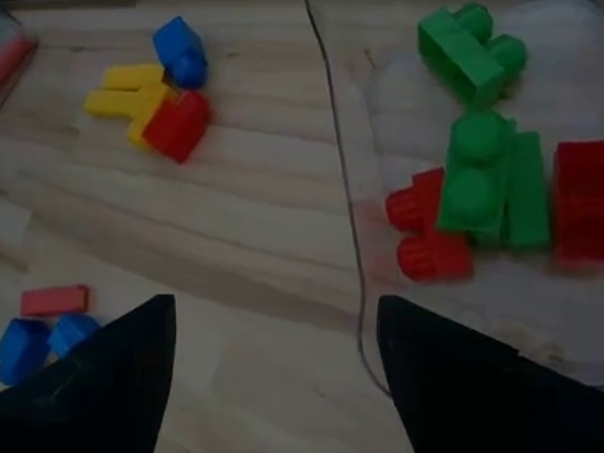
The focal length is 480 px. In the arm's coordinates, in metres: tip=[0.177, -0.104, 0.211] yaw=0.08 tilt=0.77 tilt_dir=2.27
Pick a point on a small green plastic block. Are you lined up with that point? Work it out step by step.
Small green plastic block: at (527, 195)
Going straight down, the gripper lands at: (428, 336)
Error right in the picture ≈ 0.063 m
Error up in the picture ≈ 0.073 m
Picture right, in the arm's axes = (cos(yaw), sin(yaw)) = (cos(0.08), sin(0.08)) = (0.997, 0.080)
Picture up, in the arm's axes = (-sin(yaw), cos(yaw)) = (-0.080, 0.997)
Move = error right × picture right + error up × picture up = 0.063 × (0.997, 0.080) + 0.073 × (-0.080, 0.997) = (0.057, 0.078) m
New position = tip + move = (0.177, -0.104) + (0.057, 0.078) = (0.234, -0.026) m
Length of the move = √(0.057² + 0.078²) = 0.097 m
Lined up (within 0.02 m)? 0.097 ≥ 0.02, so no
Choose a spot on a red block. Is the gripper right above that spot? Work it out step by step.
Red block: at (48, 302)
Going straight down, the gripper lands at: (428, 336)
Error right in the picture ≈ -0.328 m
Error up in the picture ≈ 0.034 m
Picture right, in the arm's axes = (cos(yaw), sin(yaw)) = (cos(0.08), sin(0.08)) = (0.997, 0.080)
Picture up, in the arm's axes = (-sin(yaw), cos(yaw)) = (-0.080, 0.997)
Move = error right × picture right + error up × picture up = -0.328 × (0.997, 0.080) + 0.034 × (-0.080, 0.997) = (-0.330, 0.008) m
New position = tip + move = (0.177, -0.104) + (-0.330, 0.008) = (-0.153, -0.096) m
Length of the move = √((-0.330)² + 0.008²) = 0.330 m
Lined up (within 0.02 m)? 0.330 ≥ 0.02, so no
